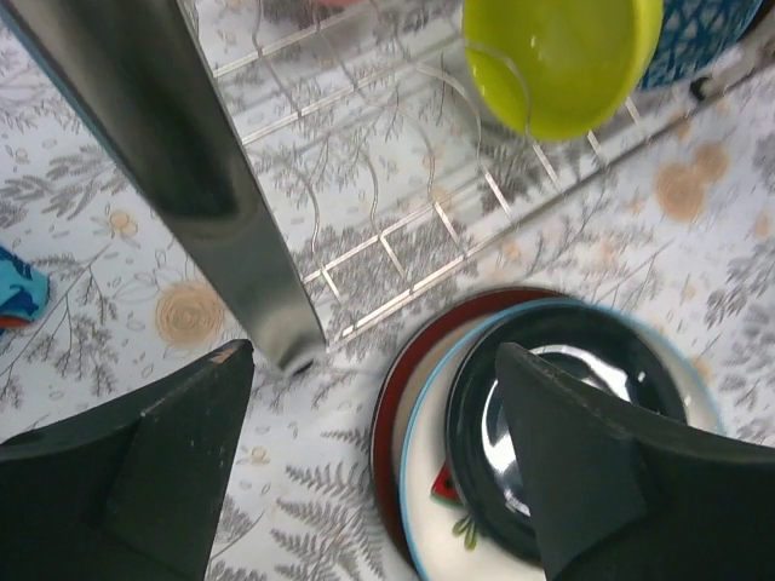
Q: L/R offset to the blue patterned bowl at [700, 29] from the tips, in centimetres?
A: right by 17.4 cm
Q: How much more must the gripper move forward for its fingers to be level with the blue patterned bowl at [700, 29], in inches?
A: roughly 7.5 in
